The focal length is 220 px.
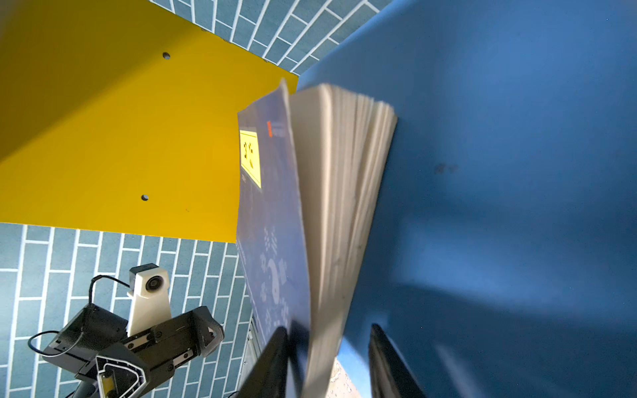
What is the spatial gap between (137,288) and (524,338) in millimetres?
370

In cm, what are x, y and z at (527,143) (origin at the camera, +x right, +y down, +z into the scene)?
(6.3, -1.9, 6.9)

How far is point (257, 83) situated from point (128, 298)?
665 millimetres

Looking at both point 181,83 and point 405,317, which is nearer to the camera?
point 405,317

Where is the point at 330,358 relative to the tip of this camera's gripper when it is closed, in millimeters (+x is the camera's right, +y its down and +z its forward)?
(4, 17, 13)

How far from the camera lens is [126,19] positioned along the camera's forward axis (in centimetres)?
19.6

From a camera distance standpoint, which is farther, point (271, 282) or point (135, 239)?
point (135, 239)

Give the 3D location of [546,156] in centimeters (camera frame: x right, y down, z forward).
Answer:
(6.5, -1.4, 6.5)

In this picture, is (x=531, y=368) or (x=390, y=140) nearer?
(x=531, y=368)

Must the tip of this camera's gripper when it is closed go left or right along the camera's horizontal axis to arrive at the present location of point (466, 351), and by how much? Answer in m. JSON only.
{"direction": "right", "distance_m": 0.050}

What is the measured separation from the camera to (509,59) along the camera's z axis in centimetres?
7.6

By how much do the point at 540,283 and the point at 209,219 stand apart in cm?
27.2

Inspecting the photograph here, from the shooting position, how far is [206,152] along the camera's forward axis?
242 millimetres

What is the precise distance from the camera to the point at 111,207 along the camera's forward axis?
0.214 metres

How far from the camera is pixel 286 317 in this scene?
111 millimetres

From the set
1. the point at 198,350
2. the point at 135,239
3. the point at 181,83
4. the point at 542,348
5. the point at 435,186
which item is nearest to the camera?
the point at 542,348

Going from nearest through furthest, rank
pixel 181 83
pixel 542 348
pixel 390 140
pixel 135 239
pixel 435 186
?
pixel 542 348, pixel 435 186, pixel 390 140, pixel 181 83, pixel 135 239

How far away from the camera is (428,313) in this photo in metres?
0.090

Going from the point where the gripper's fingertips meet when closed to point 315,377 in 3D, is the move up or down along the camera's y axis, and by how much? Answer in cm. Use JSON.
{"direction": "down", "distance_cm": 1.8}

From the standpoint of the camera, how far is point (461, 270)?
8.1 centimetres

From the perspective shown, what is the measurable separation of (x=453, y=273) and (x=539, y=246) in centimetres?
2.7

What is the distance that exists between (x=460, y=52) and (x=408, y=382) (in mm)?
114

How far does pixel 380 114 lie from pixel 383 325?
95 mm

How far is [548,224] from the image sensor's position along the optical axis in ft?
0.206

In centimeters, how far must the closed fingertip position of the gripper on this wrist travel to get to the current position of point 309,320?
0.8

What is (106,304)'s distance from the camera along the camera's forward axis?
0.575 meters

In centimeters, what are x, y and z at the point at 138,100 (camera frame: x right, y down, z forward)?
(-17.3, -9.4, 20.9)
